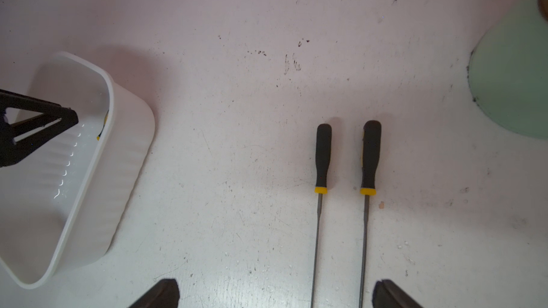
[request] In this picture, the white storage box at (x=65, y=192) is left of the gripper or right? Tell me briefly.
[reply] Left, no doubt.
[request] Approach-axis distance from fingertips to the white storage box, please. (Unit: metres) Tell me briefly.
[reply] 0.206m from the fingertips.
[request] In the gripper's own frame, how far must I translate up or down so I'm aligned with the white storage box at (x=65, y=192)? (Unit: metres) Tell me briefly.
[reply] Shift 0.074m down.
